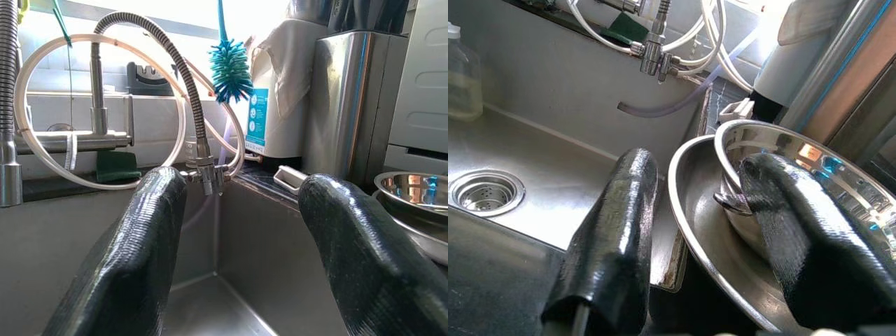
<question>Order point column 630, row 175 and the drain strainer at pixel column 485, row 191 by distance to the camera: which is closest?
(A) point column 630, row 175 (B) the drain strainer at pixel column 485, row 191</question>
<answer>(A)</answer>
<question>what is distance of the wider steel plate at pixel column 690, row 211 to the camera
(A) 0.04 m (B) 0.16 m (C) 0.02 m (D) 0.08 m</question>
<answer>(B)</answer>
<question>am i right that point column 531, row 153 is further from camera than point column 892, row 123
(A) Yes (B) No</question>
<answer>(A)</answer>
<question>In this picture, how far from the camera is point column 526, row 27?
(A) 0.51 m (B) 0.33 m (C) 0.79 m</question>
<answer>(A)</answer>
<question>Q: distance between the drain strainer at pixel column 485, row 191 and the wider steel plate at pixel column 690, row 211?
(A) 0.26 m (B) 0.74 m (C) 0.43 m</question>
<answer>(C)</answer>
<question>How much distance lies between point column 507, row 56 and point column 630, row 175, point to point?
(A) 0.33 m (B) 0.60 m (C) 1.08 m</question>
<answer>(B)</answer>
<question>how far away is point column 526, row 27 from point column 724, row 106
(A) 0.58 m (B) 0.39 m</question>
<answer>(B)</answer>
